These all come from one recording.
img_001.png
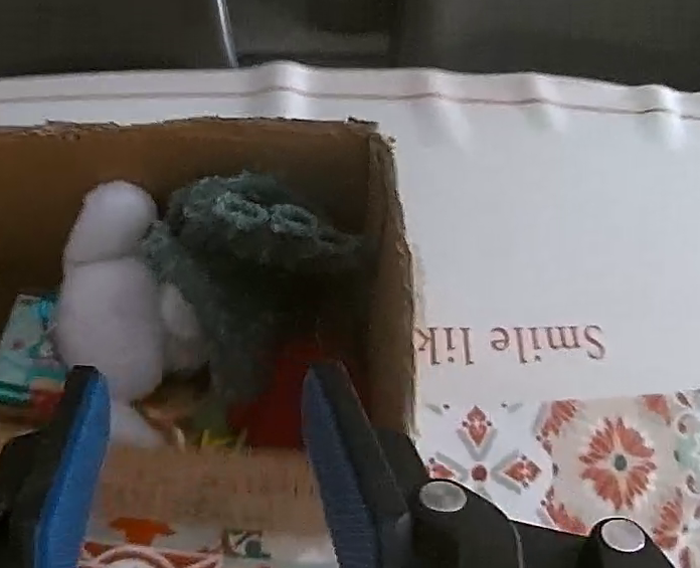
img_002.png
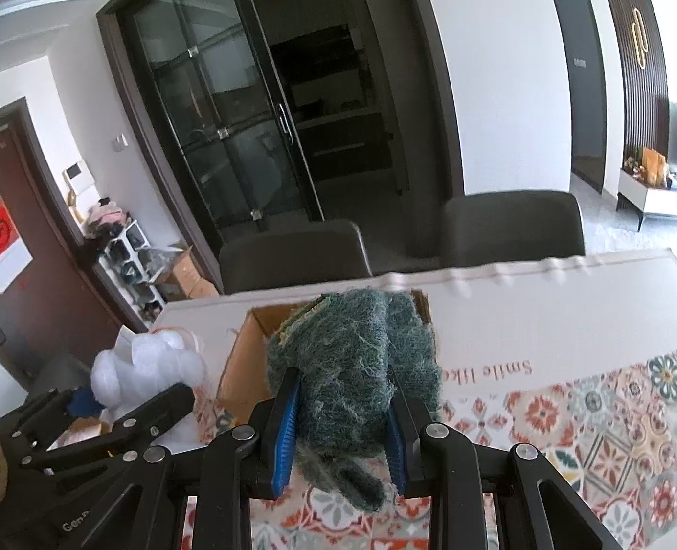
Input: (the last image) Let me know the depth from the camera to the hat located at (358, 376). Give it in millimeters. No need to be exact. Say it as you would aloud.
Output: ninety millimetres
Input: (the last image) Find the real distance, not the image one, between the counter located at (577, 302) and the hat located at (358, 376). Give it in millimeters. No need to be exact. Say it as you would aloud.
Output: five hundred fifty-one millimetres
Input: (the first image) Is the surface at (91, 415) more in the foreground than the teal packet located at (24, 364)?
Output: yes
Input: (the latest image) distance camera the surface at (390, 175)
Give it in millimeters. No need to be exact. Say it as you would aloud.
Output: three thousand eighty-five millimetres
